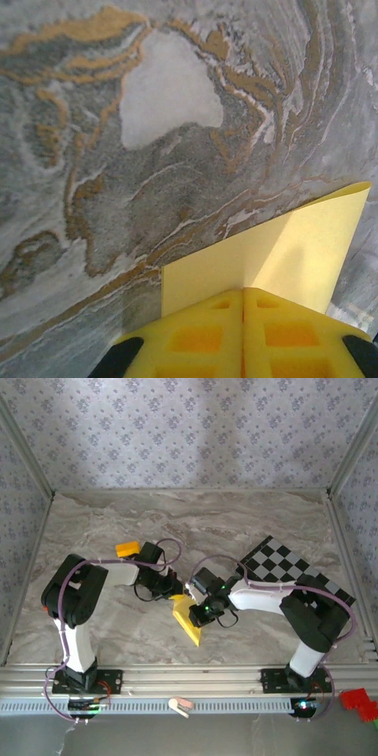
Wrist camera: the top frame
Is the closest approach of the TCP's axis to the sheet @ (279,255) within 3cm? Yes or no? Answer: Yes
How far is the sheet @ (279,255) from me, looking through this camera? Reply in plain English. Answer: It's about 10.2cm away.
